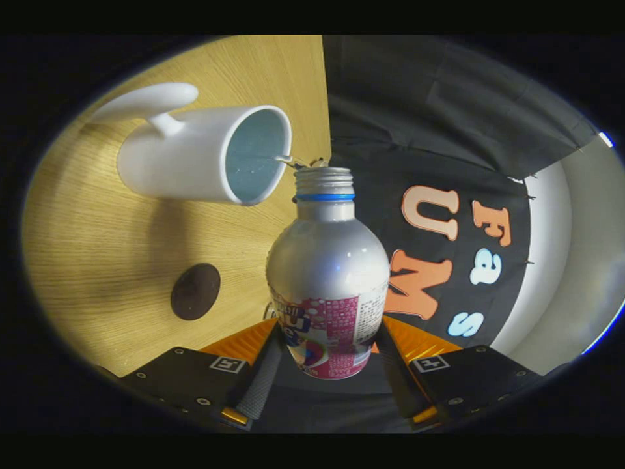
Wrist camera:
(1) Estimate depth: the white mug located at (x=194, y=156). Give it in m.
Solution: 0.072 m.
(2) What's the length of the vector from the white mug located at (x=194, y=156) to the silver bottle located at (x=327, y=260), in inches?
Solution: 3.0 in.
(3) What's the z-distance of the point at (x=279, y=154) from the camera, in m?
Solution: 0.125 m.
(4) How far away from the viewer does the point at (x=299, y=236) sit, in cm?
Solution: 9.6 cm.
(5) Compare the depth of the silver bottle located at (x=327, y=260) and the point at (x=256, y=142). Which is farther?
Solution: The point at (x=256, y=142).
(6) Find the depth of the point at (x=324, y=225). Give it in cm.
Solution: 9.5 cm.
